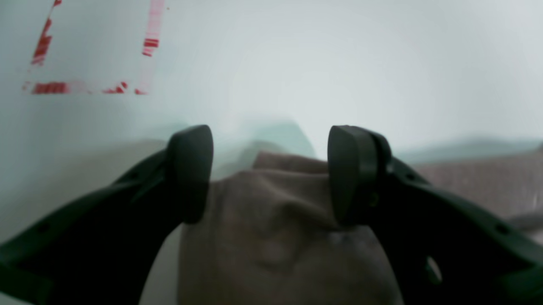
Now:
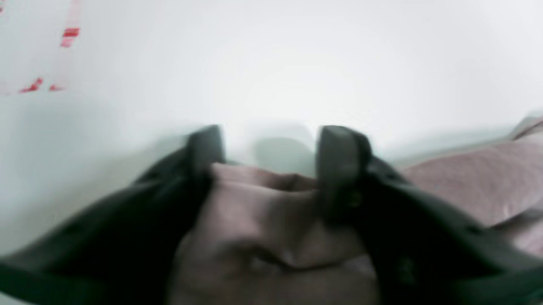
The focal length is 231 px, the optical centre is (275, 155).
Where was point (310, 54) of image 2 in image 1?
[363, 71]
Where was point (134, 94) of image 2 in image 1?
[206, 100]
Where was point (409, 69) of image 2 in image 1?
[457, 90]
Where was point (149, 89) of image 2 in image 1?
[219, 97]
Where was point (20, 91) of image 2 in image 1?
[105, 92]
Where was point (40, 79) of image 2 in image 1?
[124, 83]
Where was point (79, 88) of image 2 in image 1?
[159, 93]
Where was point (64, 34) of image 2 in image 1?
[145, 44]
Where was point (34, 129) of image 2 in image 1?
[121, 127]
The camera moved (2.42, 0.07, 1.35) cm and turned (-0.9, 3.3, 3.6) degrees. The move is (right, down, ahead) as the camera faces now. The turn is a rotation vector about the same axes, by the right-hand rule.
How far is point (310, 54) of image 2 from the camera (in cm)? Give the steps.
In image 1: (363, 71)
Lens distortion: small
Without the rotation = (363, 71) rotated by (0.9, -3.3, -3.6) degrees = (343, 64)
Shift in x = 343 - 310 = 33 px
Pixels from centre = 343 - 275 = 68 px
Depth = (focal length * move right - pixels from centre * move ahead) / shift = (231 * 2.42 - 68 * 1.35) / 33 = (559.02 - 91.8) / 33 = 467.22 / 33 = 14.2 cm
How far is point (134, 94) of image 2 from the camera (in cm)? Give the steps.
In image 1: (206, 100)
Lens distortion: small
Without the rotation = (206, 100) rotated by (0.9, -3.3, -3.6) degrees = (187, 100)
Shift in x = 187 - 134 = 53 px
Pixels from centre = 187 - 275 = -88 px
Depth = (focal length * move right - pixels from centre * move ahead) / shift = (231 * 2.42 - (-88) * 1.35) / 53 = (559.02 - (-118.8)) / 53 = 677.82 / 53 = 12.8 cm
